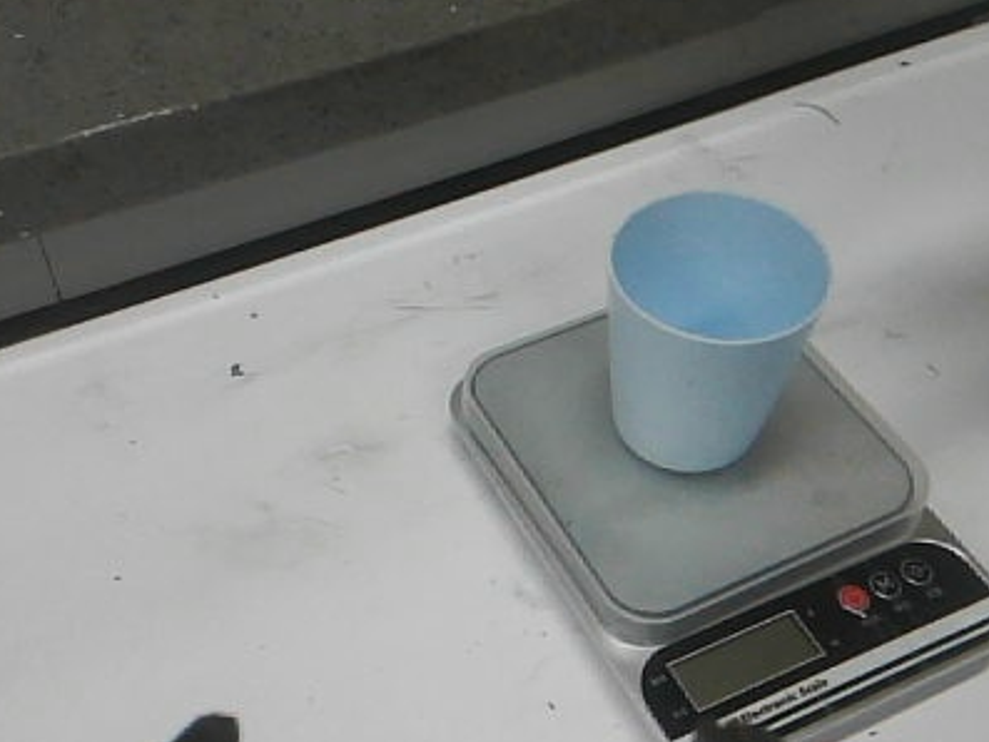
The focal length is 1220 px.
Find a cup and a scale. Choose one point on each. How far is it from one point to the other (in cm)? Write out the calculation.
Cup: at (718, 275), depth ≈ 44.2 cm
Scale: at (785, 591), depth ≈ 44.8 cm
Offset in the image plane ≈ 11.8 cm
Depth offset = 44.8 - 44.2 = 0.6 cm
Distance = √(offset in the image plane² + depth offset²) = √(11.8² + 0.6²) = 11.8 cm
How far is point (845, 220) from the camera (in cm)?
61.2
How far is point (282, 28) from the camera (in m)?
0.54
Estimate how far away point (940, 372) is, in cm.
54.9
